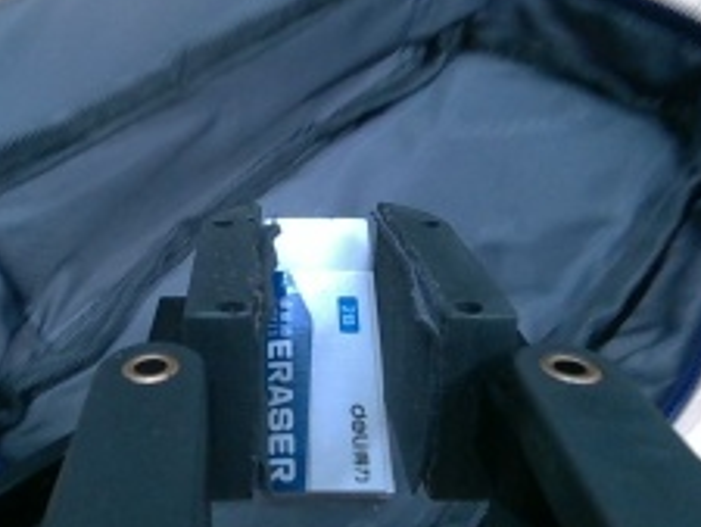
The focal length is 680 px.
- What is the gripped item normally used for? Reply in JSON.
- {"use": "rubbing out pencil marks"}
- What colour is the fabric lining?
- Grey-blue
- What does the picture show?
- A dark gripper holds a white and blue eraser above the inside of an open grey-blue fabric bag or case.
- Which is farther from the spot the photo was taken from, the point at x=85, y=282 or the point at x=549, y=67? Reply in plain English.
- Looking at the point at x=85, y=282 and the point at x=549, y=67, the one further back is the point at x=549, y=67.
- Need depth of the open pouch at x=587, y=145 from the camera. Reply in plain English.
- The depth of the open pouch at x=587, y=145 is 21.3cm.
